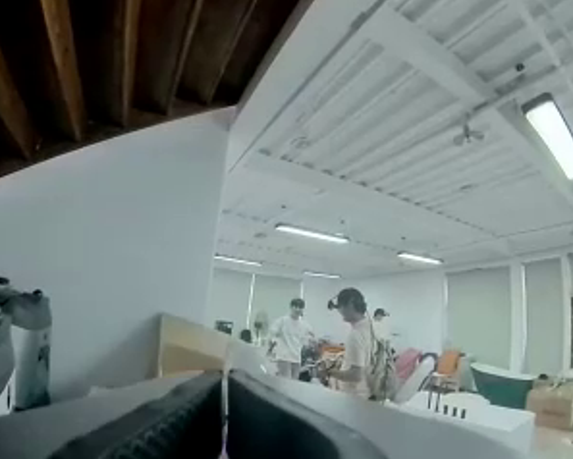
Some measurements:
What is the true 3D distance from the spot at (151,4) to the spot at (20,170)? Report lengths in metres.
1.07 meters.
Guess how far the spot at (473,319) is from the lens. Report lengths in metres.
5.04 meters.
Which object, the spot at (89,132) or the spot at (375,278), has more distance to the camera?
The spot at (375,278).
